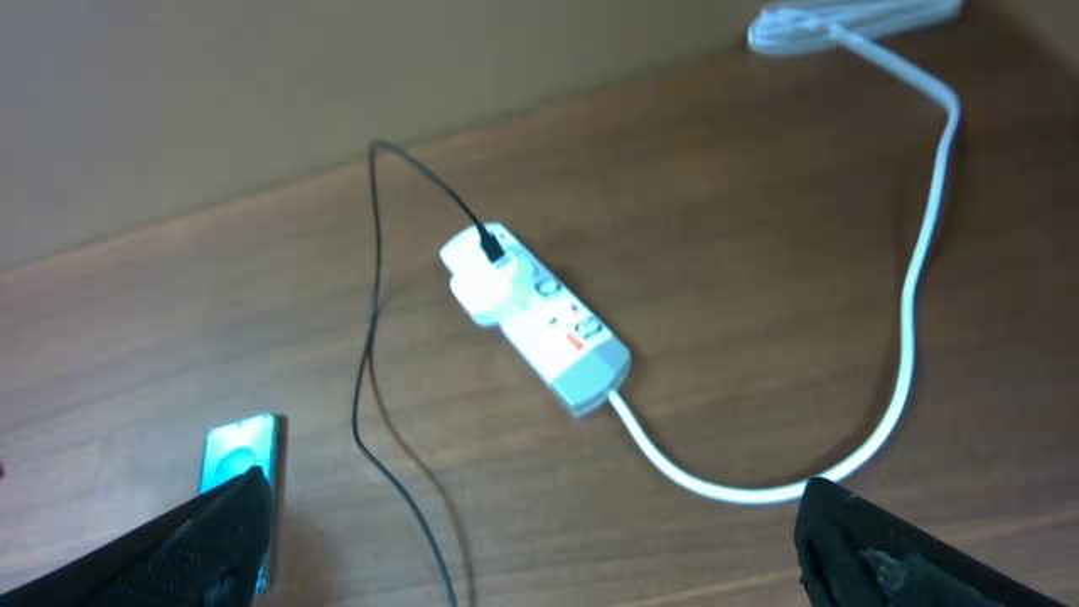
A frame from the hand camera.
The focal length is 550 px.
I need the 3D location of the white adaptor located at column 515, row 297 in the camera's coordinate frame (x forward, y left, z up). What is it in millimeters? (454, 16, 4)
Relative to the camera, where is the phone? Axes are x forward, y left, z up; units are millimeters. (475, 255, -121)
